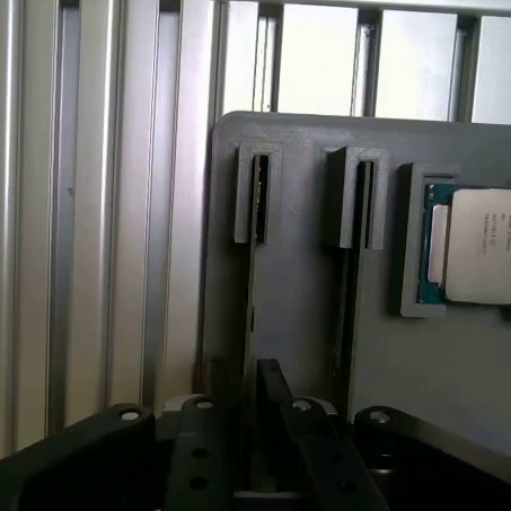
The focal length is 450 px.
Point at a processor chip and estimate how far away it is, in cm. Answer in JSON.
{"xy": [499, 228], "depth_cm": 16.1}
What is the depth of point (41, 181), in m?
0.180
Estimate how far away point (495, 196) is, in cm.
16.0
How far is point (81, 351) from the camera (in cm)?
18.5
